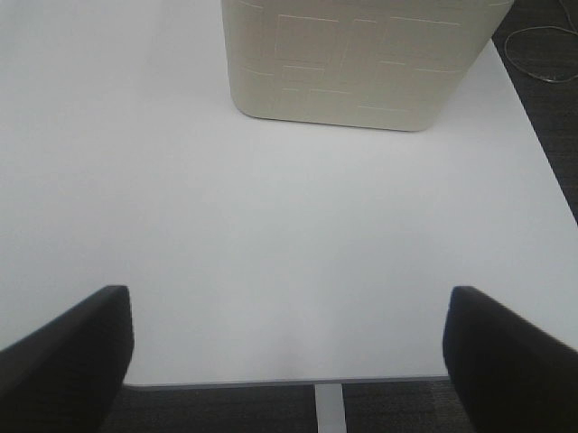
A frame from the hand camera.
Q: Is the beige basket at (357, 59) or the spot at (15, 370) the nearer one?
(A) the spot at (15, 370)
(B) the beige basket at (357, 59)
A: (A) the spot at (15, 370)
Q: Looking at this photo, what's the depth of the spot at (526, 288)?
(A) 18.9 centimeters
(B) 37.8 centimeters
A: (B) 37.8 centimeters
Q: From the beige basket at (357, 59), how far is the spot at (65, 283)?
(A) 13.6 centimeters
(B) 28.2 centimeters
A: (B) 28.2 centimeters
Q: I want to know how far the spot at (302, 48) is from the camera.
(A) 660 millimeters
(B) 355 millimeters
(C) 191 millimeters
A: (B) 355 millimeters
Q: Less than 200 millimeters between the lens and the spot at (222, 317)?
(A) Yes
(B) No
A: (B) No
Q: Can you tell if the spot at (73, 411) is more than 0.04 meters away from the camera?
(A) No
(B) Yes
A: (B) Yes
